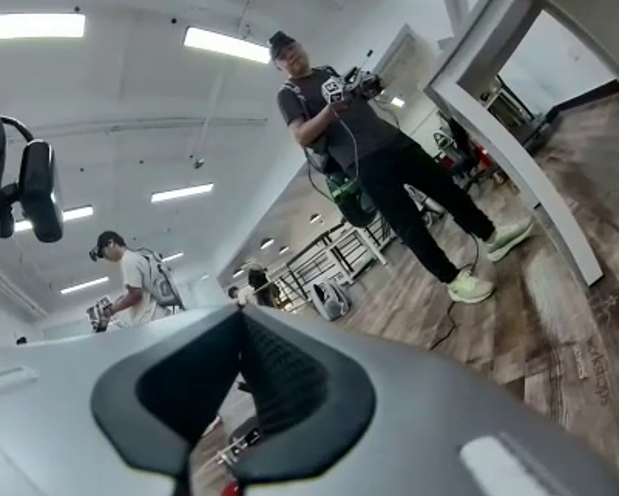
Need depth of the point at (99, 48) from the camera. Reply in plain English. 1.14 m, roughly.
Need depth of the point at (60, 64) from the camera. Reply in plain English. 0.96 m, roughly.
Need depth of the point at (206, 115) from the camera. Reply in plain English. 2.96 m, roughly.
